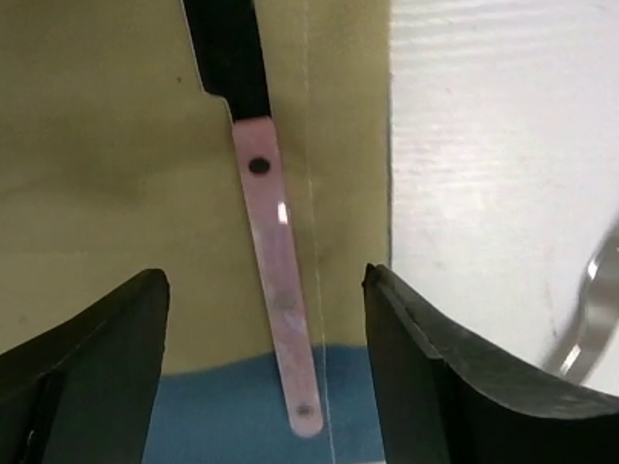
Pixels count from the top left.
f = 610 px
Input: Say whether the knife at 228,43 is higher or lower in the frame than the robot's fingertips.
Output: higher
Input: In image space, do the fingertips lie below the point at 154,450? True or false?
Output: false
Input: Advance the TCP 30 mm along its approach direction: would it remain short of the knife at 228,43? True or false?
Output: true
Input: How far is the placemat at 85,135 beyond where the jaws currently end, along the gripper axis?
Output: roughly 3.7 cm
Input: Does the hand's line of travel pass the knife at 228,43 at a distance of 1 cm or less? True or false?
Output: false
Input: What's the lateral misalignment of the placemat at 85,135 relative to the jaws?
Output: 4.9 cm left
